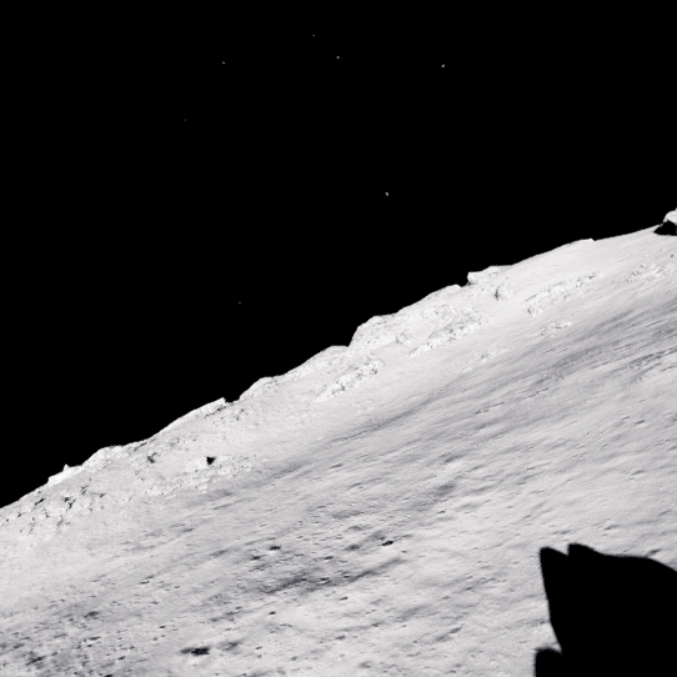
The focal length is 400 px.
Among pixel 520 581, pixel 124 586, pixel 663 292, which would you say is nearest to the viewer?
pixel 520 581

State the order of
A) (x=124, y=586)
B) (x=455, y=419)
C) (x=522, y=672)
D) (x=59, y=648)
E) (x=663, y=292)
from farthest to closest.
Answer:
(x=663, y=292) → (x=455, y=419) → (x=124, y=586) → (x=59, y=648) → (x=522, y=672)

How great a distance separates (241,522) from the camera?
25554 millimetres

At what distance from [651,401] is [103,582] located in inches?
1236

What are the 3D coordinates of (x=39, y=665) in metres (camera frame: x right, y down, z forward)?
(-12.80, 13.94, 17.18)

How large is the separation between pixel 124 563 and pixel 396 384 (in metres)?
35.4

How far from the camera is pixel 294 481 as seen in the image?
30519 millimetres

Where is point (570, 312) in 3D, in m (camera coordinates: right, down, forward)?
(28.72, -3.19, 50.52)

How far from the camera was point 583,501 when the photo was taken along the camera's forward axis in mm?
13974

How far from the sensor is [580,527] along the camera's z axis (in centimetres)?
1292

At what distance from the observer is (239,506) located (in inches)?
1172

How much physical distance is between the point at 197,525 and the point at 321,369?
4348 cm

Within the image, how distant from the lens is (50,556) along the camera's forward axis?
33.5 m

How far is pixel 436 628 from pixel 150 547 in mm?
23943

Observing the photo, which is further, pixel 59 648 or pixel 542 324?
pixel 542 324

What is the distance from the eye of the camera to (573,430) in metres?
19.0

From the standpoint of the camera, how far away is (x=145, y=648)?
15.5 meters

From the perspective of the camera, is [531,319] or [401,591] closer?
[401,591]

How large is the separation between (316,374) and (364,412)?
73.6 ft

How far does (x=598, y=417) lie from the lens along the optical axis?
742 inches

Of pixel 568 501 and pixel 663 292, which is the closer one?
pixel 568 501

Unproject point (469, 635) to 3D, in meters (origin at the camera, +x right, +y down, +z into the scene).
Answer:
(3.40, 7.78, 10.87)

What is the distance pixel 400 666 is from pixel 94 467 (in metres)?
55.6
